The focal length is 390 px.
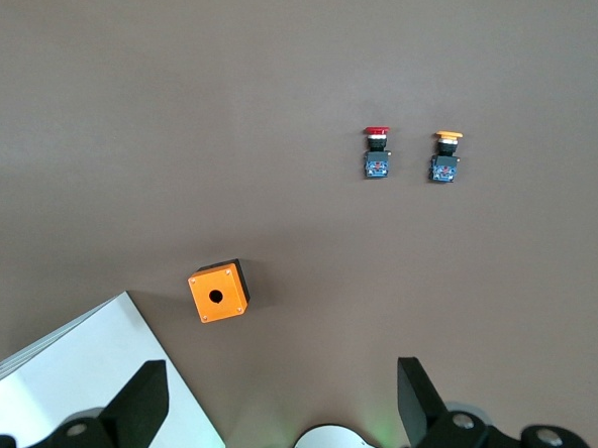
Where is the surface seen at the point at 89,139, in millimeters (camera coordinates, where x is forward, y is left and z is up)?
(658, 351, 141)

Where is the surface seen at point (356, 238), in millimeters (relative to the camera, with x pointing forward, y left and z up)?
(661, -97, -25)

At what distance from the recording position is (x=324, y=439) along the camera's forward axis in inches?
27.31

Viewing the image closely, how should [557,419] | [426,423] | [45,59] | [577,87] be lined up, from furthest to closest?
1. [557,419]
2. [45,59]
3. [577,87]
4. [426,423]

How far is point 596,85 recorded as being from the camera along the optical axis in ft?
1.949

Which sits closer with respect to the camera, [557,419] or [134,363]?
[134,363]

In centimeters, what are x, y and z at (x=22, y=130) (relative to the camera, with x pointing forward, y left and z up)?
(66.1, 46.4, 15.7)

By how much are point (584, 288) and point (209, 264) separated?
2.125 feet

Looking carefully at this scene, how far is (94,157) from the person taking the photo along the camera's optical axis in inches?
26.10

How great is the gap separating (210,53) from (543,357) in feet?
2.534

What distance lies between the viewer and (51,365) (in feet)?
1.550

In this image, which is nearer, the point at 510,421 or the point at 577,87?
the point at 577,87

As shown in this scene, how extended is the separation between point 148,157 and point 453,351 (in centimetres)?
62.7

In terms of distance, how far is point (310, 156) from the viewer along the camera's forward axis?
641mm

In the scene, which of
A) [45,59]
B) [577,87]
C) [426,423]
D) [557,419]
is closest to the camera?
[426,423]

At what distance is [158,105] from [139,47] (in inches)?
3.64

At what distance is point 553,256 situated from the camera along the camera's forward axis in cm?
64.7

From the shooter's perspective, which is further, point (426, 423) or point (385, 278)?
point (385, 278)

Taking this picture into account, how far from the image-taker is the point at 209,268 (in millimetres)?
667

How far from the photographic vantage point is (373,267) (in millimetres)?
669

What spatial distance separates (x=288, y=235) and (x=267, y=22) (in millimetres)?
341

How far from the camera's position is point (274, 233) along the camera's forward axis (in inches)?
26.31

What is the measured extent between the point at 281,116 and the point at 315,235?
204 mm
